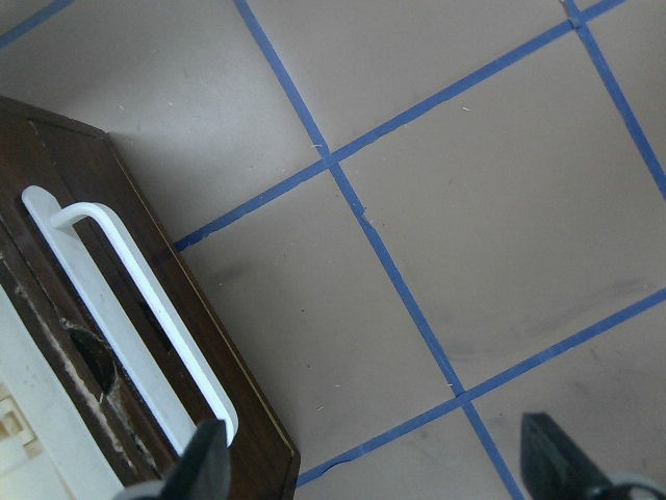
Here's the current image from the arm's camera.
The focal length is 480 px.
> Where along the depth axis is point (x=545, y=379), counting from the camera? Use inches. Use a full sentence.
In camera coordinates, point (x=545, y=379) has a depth of 16.8 in.
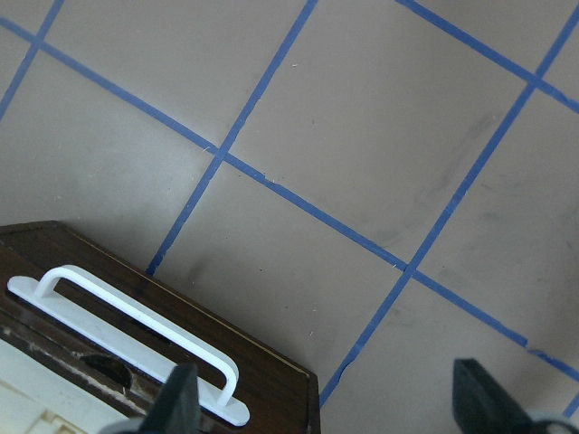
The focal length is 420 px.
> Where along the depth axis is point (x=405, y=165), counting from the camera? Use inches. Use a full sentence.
In camera coordinates, point (x=405, y=165) has a depth of 17.7 in.
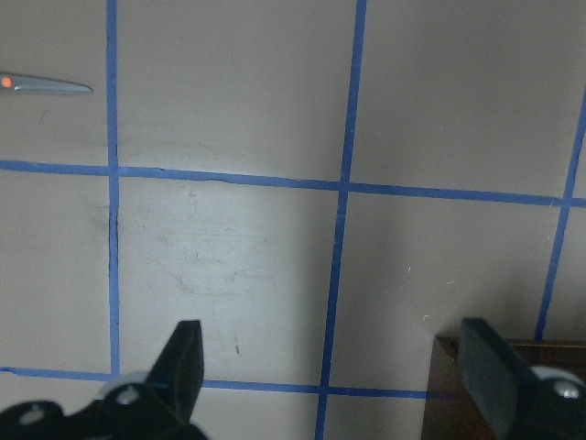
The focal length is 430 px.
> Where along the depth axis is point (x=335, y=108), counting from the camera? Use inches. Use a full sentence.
In camera coordinates, point (x=335, y=108) has a depth of 17.0 in.
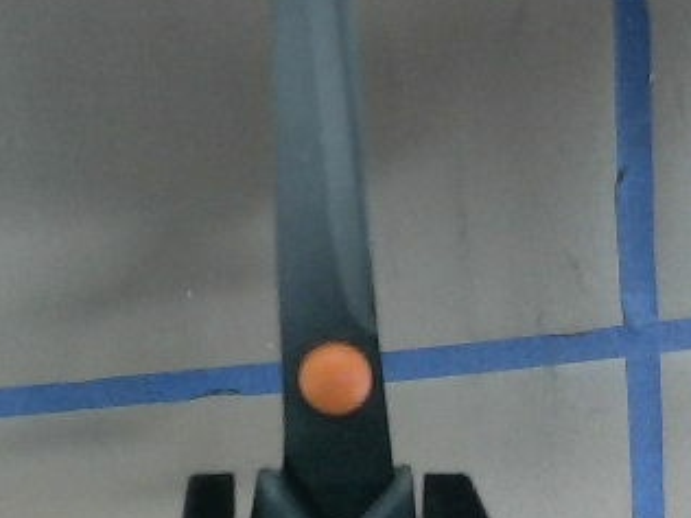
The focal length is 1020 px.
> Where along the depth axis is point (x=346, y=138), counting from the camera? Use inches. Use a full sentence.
In camera coordinates, point (x=346, y=138) has a depth of 5.5 in.
